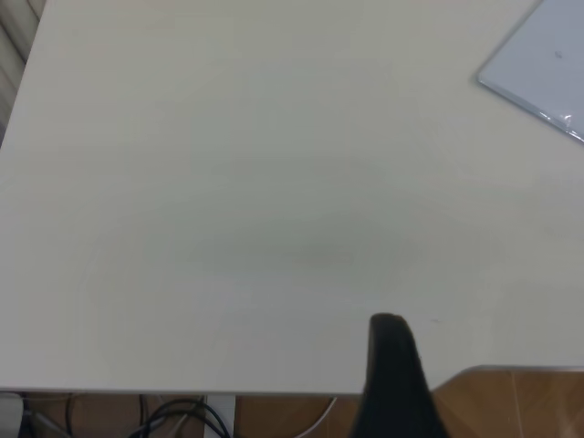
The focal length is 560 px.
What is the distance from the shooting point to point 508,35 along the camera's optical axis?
1.952 feet

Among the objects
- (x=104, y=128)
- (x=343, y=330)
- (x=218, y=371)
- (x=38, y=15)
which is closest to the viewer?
(x=343, y=330)

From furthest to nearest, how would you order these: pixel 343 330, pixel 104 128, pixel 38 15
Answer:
pixel 38 15 → pixel 104 128 → pixel 343 330

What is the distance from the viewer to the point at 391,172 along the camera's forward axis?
0.522 m

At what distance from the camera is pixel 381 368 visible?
4.20 inches

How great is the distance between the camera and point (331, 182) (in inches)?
20.34

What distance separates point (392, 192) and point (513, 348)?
16.6 cm

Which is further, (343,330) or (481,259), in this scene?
(481,259)

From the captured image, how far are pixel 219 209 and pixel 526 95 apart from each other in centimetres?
32.3

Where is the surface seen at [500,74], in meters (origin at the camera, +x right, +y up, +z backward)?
(0.205, 0.154, -0.571)

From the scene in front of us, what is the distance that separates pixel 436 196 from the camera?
0.509 metres

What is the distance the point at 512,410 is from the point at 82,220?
98.4 centimetres

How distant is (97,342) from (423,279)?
0.889 ft

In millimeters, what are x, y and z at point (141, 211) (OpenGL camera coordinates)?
(-140, 13, -504)

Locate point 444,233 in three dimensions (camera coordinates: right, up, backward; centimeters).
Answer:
(12.9, -0.7, -49.2)

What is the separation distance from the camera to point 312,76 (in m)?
0.575

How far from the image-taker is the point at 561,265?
18.76 inches

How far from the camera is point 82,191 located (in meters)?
0.514

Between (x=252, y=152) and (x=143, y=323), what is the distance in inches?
7.34

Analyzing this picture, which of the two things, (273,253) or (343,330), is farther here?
(273,253)

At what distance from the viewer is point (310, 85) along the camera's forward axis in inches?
22.41

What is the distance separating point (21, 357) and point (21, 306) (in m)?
0.044

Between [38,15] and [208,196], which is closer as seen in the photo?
[208,196]
